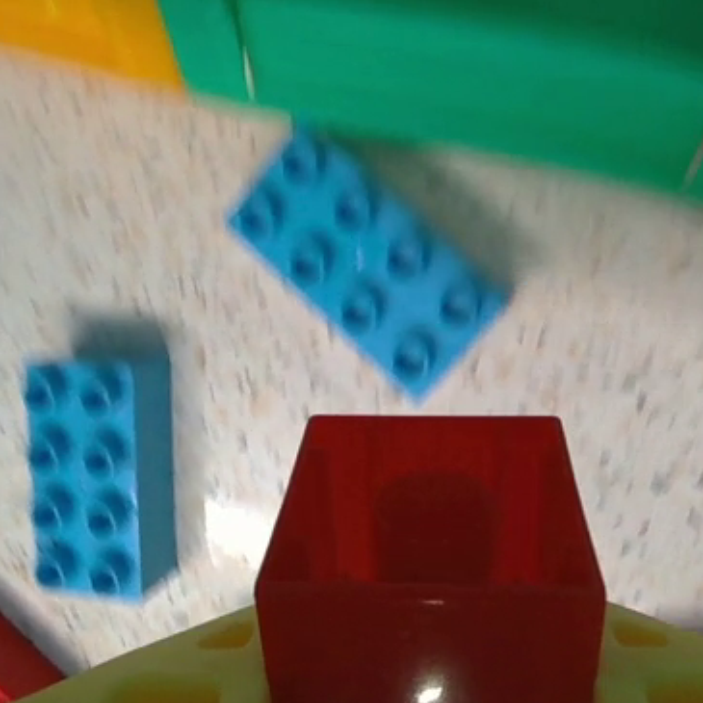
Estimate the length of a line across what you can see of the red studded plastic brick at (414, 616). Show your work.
Actual size ≈ 3.0 cm
Edges: (259, 616), (601, 616)
Size in the image = 601 − 259 = 342 px
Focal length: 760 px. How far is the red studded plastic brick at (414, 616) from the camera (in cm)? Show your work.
Distance from the camera = focal length × actual size / size in the image = 760 × 3.0 / 342 = 6.7 cm
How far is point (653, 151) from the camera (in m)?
0.14
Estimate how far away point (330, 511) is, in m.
0.09
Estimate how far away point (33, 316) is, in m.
0.21
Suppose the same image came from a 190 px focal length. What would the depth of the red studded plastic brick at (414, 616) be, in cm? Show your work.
Distance from the camera = focal length × actual size / size in the image = 190 × 3.0 / 342 = 1.7 cm
